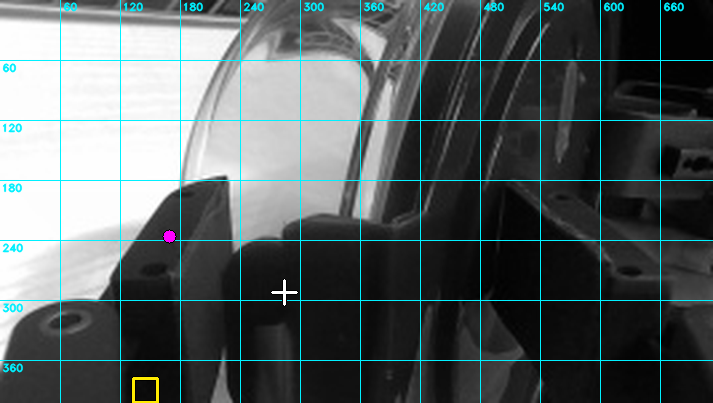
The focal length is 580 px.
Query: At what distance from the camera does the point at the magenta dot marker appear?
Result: 8.7 cm
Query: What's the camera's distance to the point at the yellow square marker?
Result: 7.9 cm
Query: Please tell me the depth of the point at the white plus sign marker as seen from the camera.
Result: 9.1 cm
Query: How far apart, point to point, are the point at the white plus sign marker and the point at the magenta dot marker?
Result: 2.0 cm
